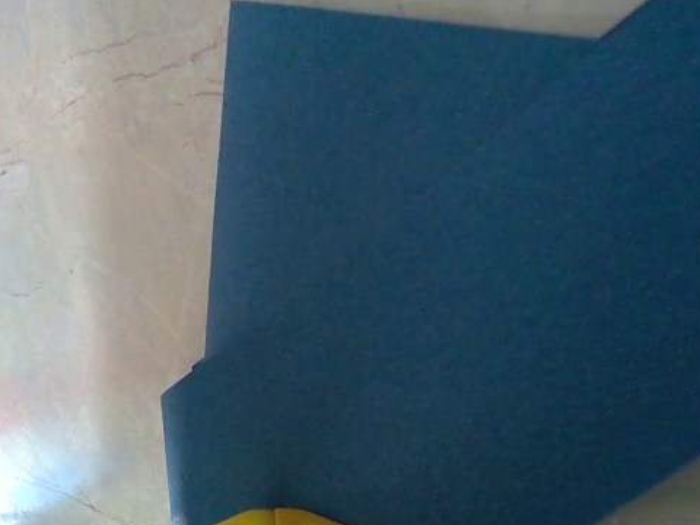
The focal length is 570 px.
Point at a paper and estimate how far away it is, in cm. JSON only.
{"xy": [422, 296], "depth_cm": 6.4}
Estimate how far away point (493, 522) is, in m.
0.067
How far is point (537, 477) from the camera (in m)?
0.062
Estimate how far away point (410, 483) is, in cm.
7.2
